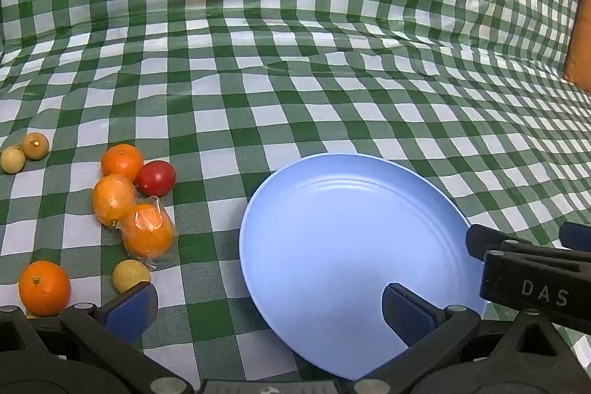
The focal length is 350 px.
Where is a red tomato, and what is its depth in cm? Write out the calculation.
Pixel: (156, 178)
Endpoints: (142, 192), (170, 164)
Span in pixels = √((170 - 142)² + (192 - 164)²) = 40 px
Real span ≈ 3.2 cm
Depth = focal length × real span / span in pixels = 350 × 3.2 / 40 = 28.0 cm
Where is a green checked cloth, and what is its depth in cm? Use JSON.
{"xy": [236, 35], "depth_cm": 44.7}
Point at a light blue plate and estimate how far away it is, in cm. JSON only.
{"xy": [334, 228], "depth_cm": 27.4}
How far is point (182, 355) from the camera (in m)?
0.196
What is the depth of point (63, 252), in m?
0.226
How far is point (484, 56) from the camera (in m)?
0.561
